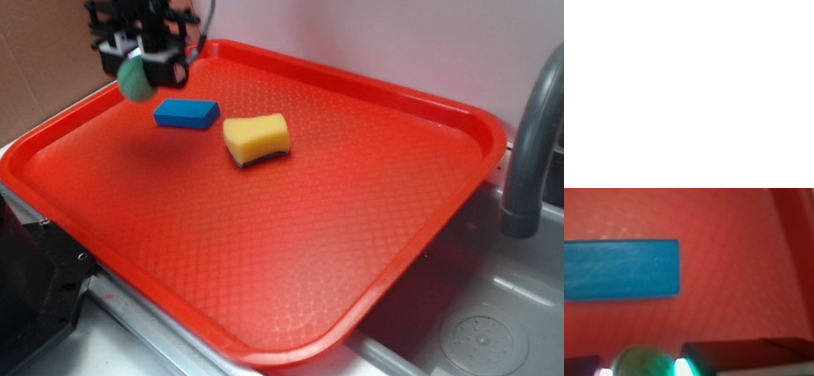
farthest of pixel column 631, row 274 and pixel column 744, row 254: pixel column 744, row 254
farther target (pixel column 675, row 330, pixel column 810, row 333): pixel column 810, row 333
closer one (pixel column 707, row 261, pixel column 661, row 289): pixel column 661, row 289
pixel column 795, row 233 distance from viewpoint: 14.9 centimetres
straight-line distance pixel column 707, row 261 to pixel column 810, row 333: 9.3 centimetres
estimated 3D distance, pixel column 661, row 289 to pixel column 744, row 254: 6.1 centimetres
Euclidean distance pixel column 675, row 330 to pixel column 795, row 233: 9.6 centimetres
